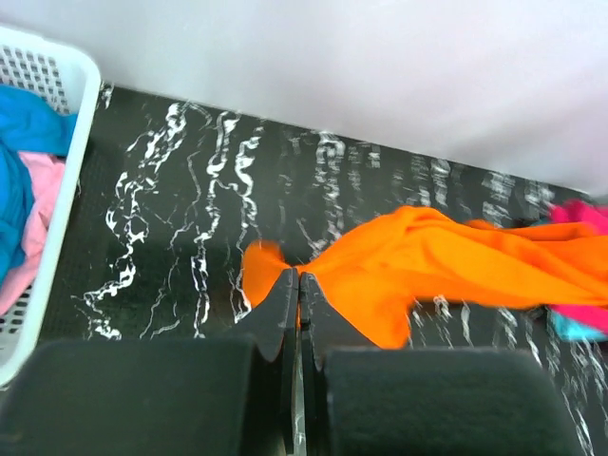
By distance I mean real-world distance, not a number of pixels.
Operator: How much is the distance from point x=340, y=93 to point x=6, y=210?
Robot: Approximately 41.4 centimeters
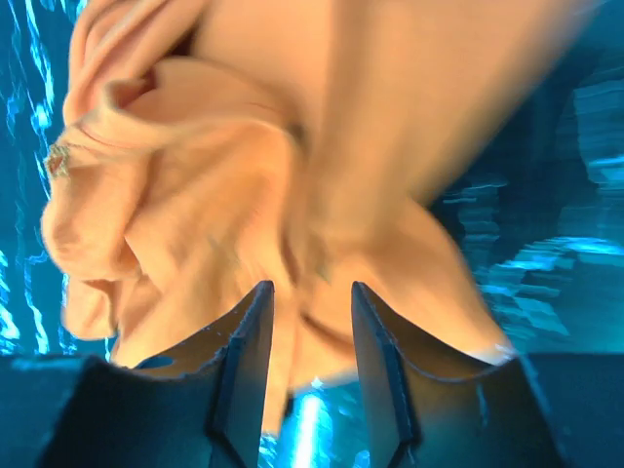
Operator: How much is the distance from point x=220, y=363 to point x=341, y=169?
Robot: Approximately 11.9 centimeters
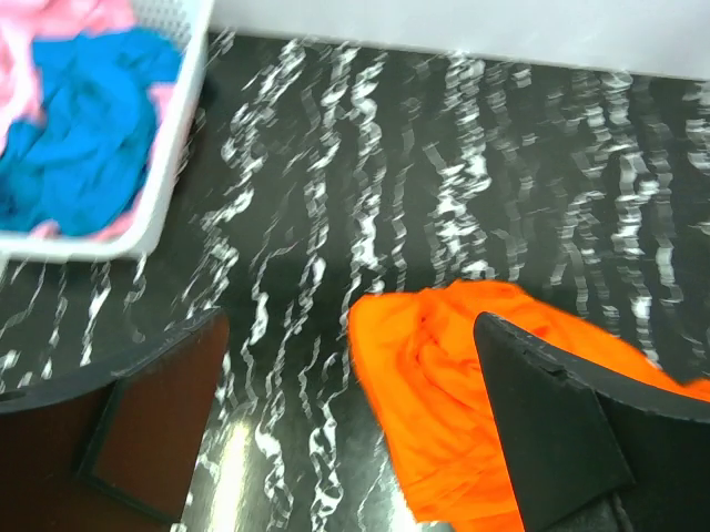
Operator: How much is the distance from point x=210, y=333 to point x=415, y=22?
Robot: Approximately 56.0 centimeters
